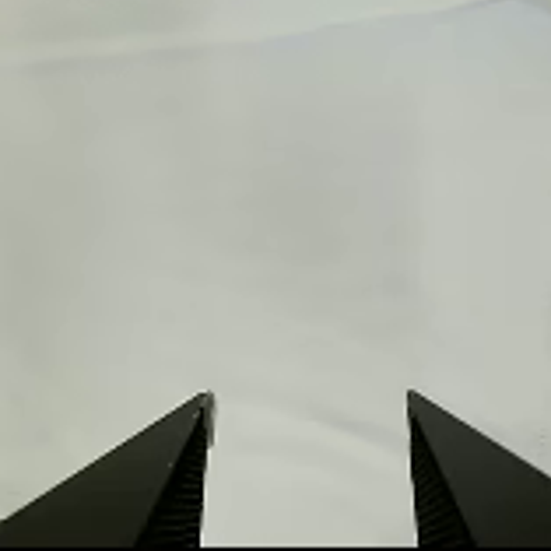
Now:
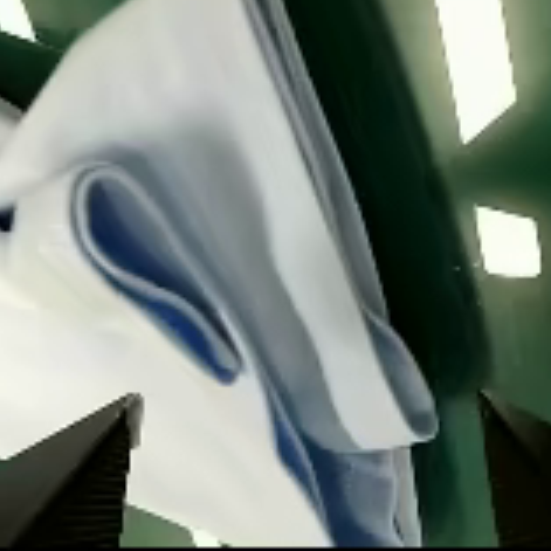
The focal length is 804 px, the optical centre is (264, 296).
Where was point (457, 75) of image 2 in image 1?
out of view
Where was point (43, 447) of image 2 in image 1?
on the gripper
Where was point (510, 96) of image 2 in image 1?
out of view
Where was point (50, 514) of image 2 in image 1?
on the gripper
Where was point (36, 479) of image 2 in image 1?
on the gripper
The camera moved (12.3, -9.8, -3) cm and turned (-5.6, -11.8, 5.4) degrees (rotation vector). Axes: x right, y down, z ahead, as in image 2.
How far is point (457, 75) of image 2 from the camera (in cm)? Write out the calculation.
Match in image 1: out of view, so can't triangulate
Estimated depth ≈ 16.9 cm
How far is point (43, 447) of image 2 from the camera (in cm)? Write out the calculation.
Match in image 1: it moves with the camera, so can't triangulate
Estimated depth ≈ 13.6 cm
